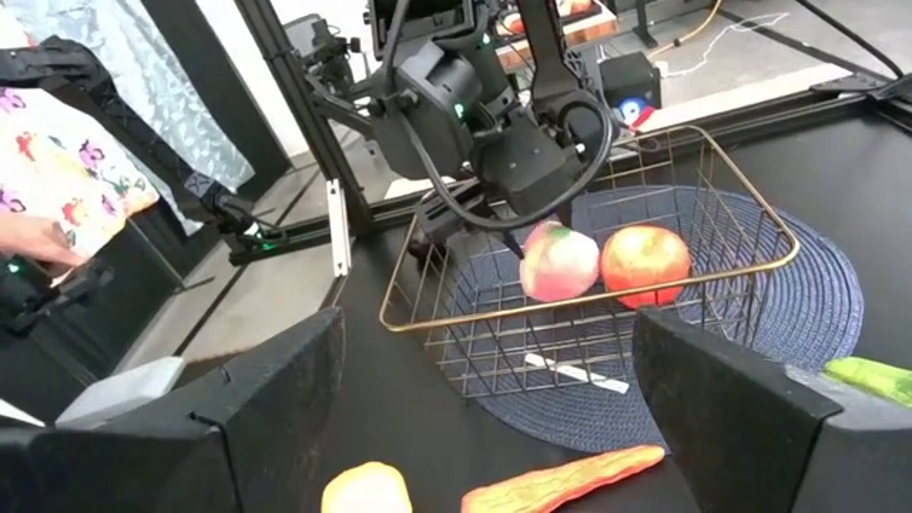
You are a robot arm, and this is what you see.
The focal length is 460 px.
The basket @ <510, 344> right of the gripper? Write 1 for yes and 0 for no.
1
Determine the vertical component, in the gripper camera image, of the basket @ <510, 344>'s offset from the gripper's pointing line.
18.9 cm down
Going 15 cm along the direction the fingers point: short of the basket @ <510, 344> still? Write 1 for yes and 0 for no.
1
